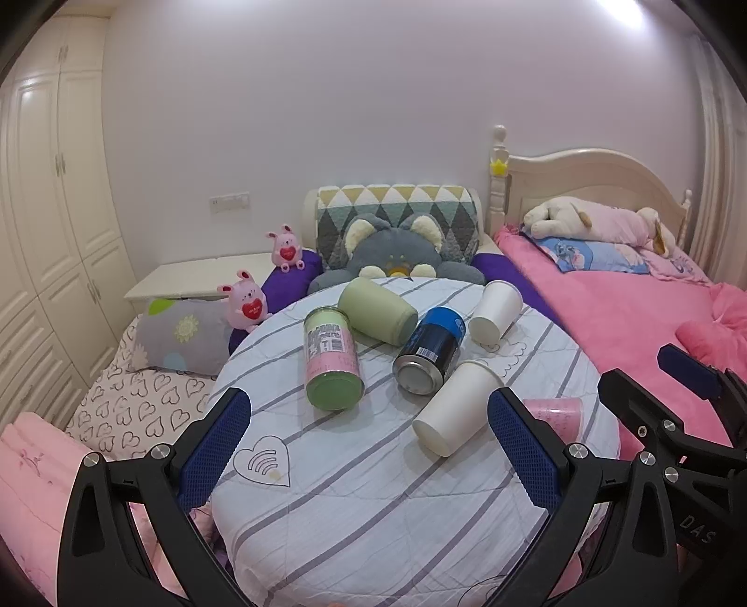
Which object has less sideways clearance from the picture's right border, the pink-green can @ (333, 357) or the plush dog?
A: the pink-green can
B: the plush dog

B: the plush dog

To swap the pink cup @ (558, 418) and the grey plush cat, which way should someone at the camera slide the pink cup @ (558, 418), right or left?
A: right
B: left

B: left

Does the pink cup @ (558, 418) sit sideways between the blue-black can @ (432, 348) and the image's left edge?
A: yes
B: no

B: no

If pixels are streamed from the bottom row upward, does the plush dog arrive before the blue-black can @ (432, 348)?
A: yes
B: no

B: no

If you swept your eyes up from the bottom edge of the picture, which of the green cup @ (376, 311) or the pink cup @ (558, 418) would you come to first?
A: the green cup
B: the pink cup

B: the pink cup

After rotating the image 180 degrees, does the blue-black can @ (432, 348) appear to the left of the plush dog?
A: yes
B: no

B: no

